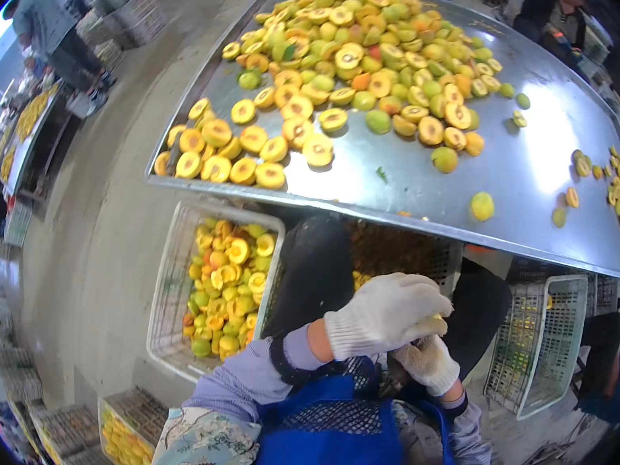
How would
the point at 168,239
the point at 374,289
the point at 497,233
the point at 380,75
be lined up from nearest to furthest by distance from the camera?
the point at 374,289
the point at 497,233
the point at 380,75
the point at 168,239

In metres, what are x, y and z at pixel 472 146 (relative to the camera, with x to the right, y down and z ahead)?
(0.383, -0.199, 0.458)

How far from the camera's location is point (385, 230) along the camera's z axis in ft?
2.434

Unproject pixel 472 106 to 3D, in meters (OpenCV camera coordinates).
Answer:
(0.435, -0.329, 0.479)

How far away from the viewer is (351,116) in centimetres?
52.4

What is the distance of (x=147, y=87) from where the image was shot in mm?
1159

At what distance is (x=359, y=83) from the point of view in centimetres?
50.1

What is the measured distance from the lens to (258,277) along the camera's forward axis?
2.340 ft

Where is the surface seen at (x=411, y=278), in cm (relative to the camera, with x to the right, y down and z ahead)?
(12.4, 5.7, 27.8)

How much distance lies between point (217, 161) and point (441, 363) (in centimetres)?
54.3

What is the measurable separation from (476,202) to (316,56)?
0.509 meters

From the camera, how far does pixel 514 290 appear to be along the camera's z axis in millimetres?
650

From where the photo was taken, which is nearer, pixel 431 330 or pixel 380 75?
pixel 431 330

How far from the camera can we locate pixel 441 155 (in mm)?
457

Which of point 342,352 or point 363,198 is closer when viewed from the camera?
point 342,352

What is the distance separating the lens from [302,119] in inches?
19.03

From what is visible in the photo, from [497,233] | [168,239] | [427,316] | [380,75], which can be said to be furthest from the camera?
[168,239]

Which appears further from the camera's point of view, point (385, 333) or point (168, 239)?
point (168, 239)

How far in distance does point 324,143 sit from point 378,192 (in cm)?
14.9

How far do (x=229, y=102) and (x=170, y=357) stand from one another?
0.780 metres

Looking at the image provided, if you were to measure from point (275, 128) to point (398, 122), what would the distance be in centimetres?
28.4

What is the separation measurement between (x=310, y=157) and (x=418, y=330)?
37.6cm

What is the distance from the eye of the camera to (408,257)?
2.419 ft
